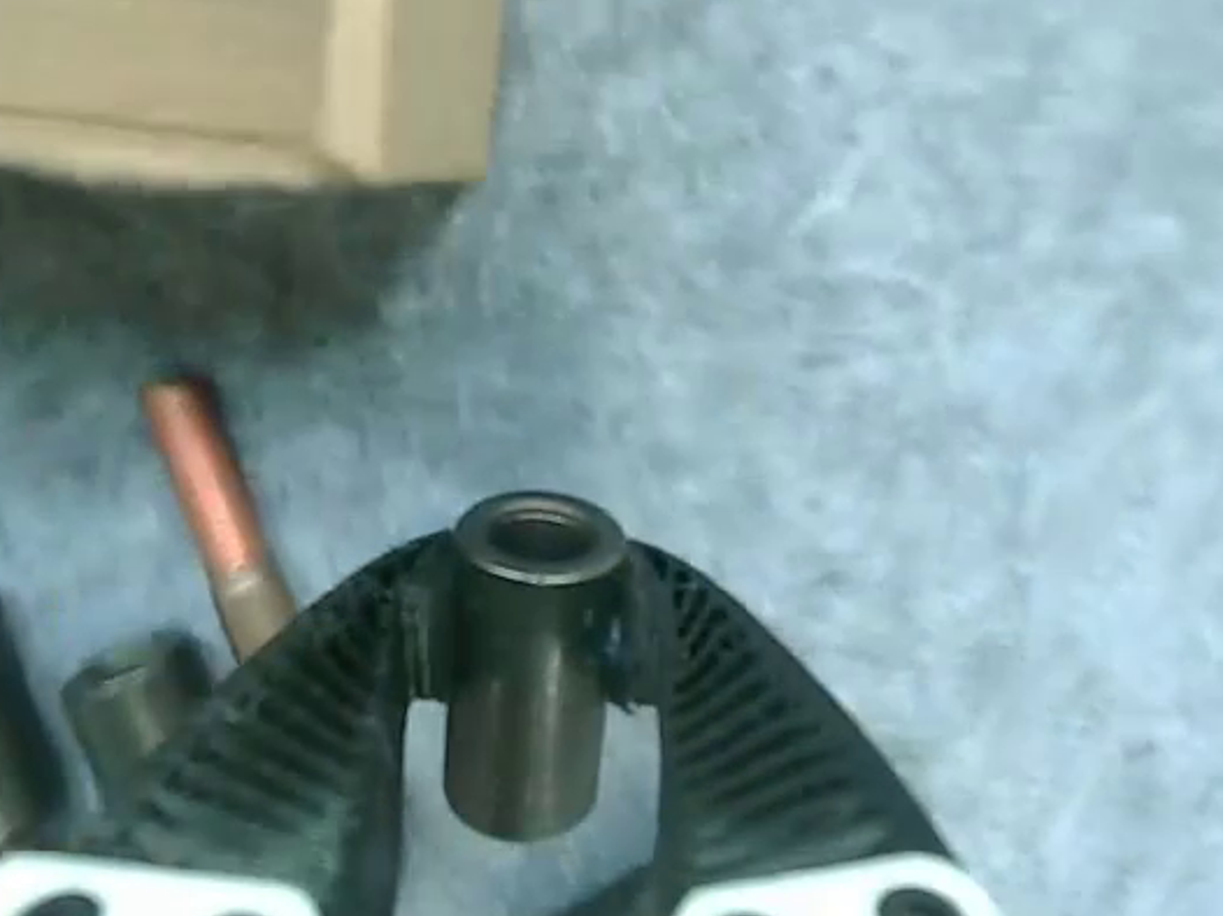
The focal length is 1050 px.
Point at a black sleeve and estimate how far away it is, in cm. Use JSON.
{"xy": [521, 717], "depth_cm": 11.2}
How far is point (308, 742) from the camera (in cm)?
9.0
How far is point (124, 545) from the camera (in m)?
0.150
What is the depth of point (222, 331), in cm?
14.2
